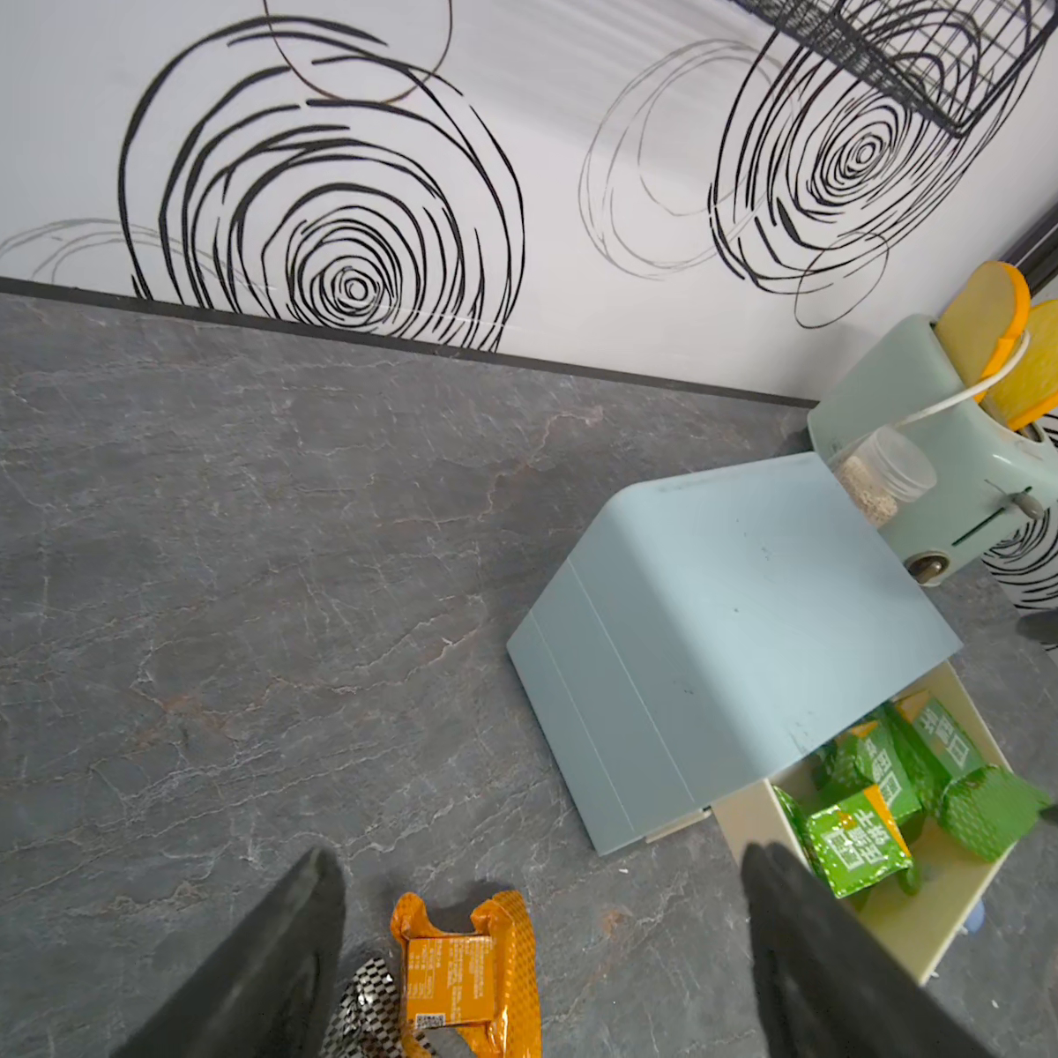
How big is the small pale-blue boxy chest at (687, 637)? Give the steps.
True size ≈ 22.1 cm
Edge pixels: (535, 713), (883, 541)
Size in the image = √((883 - 535)² + (713 - 541)²) = 388 px
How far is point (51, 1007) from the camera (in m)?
0.231
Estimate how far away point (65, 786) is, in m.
0.269
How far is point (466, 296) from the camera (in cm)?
55.9
